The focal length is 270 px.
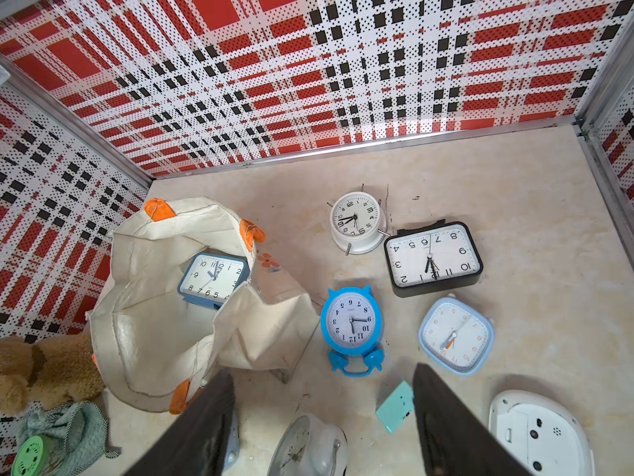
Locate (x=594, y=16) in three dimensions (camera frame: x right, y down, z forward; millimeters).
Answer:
(449, -335, 422)

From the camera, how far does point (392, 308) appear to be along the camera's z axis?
477 mm

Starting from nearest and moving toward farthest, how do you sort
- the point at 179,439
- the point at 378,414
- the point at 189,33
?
the point at 179,439, the point at 378,414, the point at 189,33

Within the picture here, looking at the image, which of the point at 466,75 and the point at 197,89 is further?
the point at 197,89

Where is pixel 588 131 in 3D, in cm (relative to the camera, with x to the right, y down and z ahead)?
(55.3, -20.1, 53.5)

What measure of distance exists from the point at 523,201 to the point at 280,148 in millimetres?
589

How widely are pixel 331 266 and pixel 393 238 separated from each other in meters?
0.136

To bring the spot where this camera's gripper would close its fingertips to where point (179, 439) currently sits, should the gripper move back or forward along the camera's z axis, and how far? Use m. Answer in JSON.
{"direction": "back", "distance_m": 0.028}

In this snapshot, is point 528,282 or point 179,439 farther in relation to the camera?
point 528,282

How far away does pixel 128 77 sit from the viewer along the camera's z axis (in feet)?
1.998

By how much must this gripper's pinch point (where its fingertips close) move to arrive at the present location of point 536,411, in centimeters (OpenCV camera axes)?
(27.2, 15.1, 23.6)

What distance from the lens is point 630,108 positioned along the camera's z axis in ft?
1.523

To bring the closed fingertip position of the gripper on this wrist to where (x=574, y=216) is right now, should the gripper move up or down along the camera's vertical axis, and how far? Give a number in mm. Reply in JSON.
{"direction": "up", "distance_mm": 83}

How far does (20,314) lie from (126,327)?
39.9 cm

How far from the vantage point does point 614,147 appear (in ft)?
1.639

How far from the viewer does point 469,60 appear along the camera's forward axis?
51.1 centimetres

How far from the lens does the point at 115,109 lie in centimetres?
68.9

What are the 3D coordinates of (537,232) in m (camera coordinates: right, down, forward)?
(0.383, -0.010, 0.458)

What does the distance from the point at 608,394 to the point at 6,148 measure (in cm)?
118.2

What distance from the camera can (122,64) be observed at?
579mm

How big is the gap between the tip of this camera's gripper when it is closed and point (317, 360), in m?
0.409

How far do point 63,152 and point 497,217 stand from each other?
3.443 feet

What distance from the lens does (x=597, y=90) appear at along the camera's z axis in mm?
499

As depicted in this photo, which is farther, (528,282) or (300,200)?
(300,200)

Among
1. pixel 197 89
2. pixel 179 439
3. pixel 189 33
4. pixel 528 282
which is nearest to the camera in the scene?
pixel 179 439

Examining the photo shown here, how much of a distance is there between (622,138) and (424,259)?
42.6 cm

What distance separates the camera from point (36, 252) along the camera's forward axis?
25.67 inches
